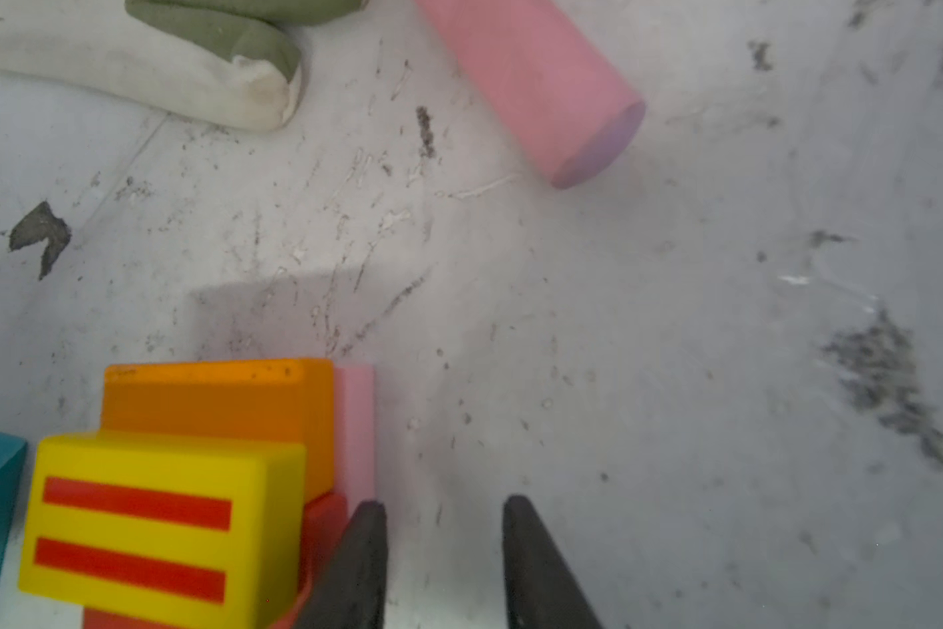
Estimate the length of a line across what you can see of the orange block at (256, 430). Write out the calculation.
Actual span ≈ 5.3 cm
Opposite edges: (117, 430), (333, 430)
Span in the image = 333 − 117 = 216 px
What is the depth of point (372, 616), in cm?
8.4
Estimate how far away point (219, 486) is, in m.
0.082
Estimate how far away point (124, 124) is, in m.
0.165
